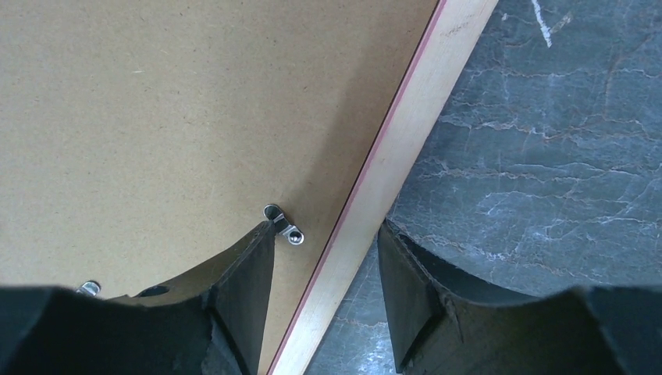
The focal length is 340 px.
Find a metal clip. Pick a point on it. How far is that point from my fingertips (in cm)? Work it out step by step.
Where the fingertips would meet: at (325, 226), depth ~ 15.0 cm
Metal clip: at (274, 214), depth ~ 15.5 cm
Forward = object depth - fingertip depth = 15.5 - 15.0 = 0.5 cm
Right of the fingertips ~ -2.4 cm
Down from the fingertips ~ -0.5 cm
Straight-line distance = sqrt(forward**2 + right**2 + down**2) = sqrt(0.5**2 + (-2.4)**2 + (-0.5)**2) = 2.5 cm
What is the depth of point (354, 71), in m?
0.13
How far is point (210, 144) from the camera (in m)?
0.14
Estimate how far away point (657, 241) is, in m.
0.16
